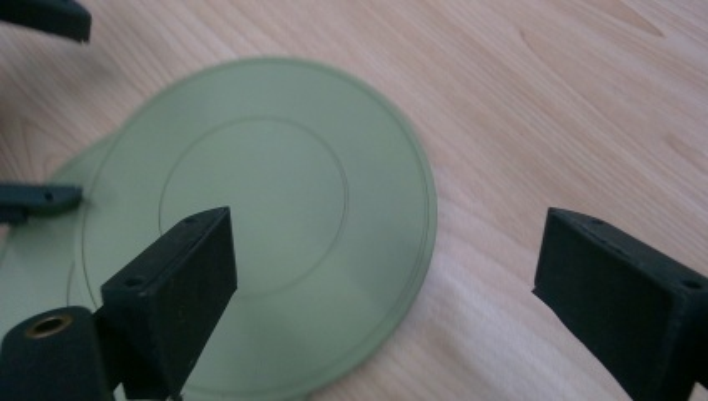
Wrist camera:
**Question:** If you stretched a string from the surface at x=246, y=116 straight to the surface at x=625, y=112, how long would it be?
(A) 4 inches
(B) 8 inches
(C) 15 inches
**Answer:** B

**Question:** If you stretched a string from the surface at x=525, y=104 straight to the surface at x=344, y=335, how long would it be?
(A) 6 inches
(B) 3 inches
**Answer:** A

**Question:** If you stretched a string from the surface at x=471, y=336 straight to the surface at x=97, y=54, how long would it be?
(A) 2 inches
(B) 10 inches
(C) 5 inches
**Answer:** B

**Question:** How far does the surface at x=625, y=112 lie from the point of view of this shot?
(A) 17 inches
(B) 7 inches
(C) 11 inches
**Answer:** B

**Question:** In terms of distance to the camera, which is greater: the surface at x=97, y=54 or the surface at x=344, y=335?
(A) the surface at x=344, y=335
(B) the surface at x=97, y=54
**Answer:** B

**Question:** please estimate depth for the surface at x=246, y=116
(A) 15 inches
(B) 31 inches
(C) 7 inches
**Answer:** C

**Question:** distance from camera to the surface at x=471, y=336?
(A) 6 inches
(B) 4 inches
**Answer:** A

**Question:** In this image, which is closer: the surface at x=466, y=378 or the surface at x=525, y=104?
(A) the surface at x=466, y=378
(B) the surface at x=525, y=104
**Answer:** A

